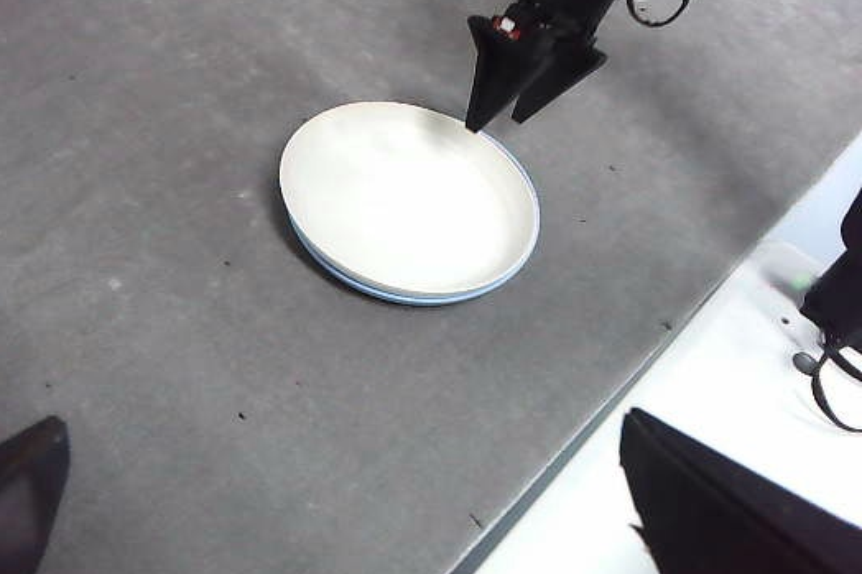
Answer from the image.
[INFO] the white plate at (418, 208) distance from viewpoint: 59.0 cm
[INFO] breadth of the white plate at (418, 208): 20.0 cm
